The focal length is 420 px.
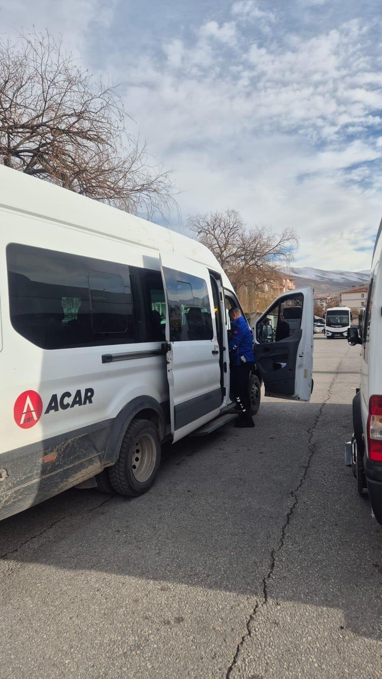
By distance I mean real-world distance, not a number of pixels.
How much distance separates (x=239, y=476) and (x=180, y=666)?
8.06ft

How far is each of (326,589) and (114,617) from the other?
1.26 m

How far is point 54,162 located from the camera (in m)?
8.19

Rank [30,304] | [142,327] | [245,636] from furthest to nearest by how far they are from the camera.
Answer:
[142,327], [30,304], [245,636]

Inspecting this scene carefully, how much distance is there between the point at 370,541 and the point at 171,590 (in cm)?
151

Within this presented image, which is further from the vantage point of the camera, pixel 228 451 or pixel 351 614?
pixel 228 451

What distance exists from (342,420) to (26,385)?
215 inches

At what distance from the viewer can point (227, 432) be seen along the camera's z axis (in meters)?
6.32

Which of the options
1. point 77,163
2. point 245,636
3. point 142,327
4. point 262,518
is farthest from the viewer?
point 77,163

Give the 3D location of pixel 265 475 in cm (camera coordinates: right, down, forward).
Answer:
(79, 143, 442)

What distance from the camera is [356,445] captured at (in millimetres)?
3506

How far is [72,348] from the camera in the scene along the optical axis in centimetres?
314

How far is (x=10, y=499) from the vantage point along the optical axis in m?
2.63

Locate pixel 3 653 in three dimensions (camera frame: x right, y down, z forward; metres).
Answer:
(-0.95, 1.59, 2.12)

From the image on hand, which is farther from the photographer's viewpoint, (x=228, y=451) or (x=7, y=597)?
(x=228, y=451)

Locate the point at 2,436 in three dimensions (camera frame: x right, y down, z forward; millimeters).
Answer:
(-1143, 588, 2539)

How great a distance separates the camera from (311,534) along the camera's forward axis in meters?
3.16

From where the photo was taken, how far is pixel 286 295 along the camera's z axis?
21.1 ft

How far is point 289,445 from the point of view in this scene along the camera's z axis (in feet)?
17.9

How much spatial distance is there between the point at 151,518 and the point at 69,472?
0.88 metres

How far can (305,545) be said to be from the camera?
3.01 m

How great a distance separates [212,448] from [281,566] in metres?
2.74
